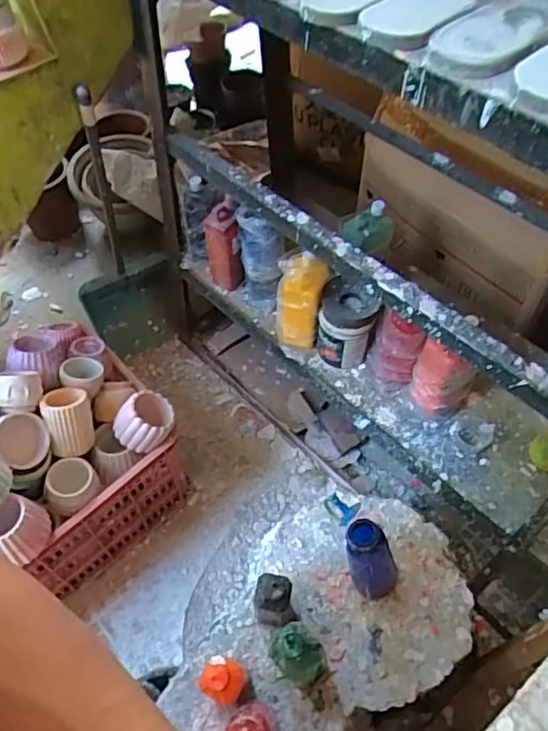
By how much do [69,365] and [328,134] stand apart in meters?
1.082

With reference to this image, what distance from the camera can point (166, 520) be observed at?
1.370m

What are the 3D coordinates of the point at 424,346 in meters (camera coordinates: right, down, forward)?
(0.272, -0.034, 1.055)

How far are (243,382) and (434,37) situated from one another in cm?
100.8

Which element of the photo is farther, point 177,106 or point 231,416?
point 177,106

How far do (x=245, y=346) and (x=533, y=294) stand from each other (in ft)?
2.386

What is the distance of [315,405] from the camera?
60.23 inches

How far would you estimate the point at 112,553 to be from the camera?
1.282m

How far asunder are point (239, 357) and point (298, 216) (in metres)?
0.624

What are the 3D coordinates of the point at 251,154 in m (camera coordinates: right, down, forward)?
(-0.065, -0.607, 1.680)

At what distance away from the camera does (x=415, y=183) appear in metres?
1.393

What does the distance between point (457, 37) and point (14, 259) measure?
1.584 metres

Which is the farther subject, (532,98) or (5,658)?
(532,98)

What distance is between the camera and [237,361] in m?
1.584

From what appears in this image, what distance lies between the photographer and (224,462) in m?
1.446

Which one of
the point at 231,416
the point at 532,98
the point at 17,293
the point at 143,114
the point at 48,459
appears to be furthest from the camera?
the point at 143,114

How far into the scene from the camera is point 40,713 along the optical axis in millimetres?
270

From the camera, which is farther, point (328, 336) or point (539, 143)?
point (328, 336)

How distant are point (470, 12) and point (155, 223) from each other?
1261 millimetres

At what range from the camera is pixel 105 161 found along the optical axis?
163.8 cm

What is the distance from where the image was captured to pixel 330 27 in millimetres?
744

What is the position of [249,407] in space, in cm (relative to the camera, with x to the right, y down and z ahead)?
(-6.5, 11.1, 152.5)

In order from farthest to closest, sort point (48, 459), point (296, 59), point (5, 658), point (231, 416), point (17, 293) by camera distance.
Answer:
point (17, 293)
point (231, 416)
point (296, 59)
point (48, 459)
point (5, 658)
